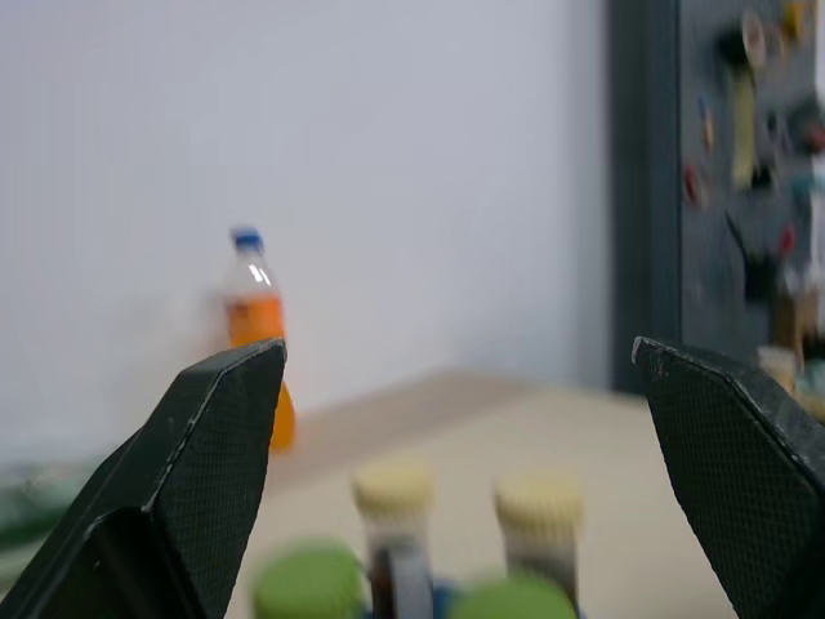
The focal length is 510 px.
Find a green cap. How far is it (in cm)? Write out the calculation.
Pixel: (313, 583)
Endpoints: (258, 580), (359, 580)
Size in pixels = 359 - 258 = 101 px
True size ~ 3.3 cm
Distance from the camera = focal length * true size / size in pixels = 510 * 3.3 / 101 = 16.7 cm
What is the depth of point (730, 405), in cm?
7.1
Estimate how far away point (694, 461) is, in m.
0.081
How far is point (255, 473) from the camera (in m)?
0.086
